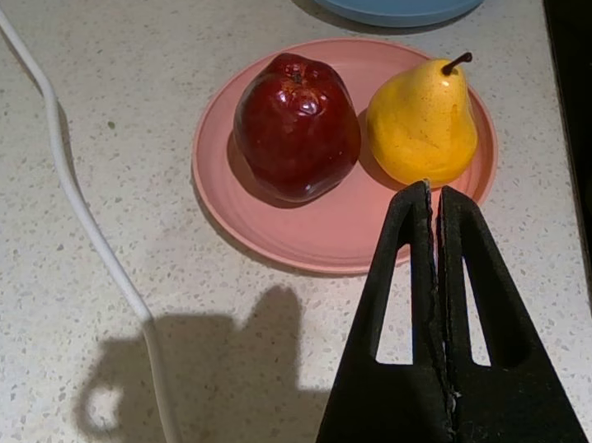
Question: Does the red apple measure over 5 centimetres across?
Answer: Yes.

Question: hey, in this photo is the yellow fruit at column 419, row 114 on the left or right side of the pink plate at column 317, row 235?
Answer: right

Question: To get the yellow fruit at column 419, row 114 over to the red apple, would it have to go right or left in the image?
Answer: left

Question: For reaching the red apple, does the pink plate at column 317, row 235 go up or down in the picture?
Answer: up

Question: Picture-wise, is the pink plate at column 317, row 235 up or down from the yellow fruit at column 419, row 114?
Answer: down

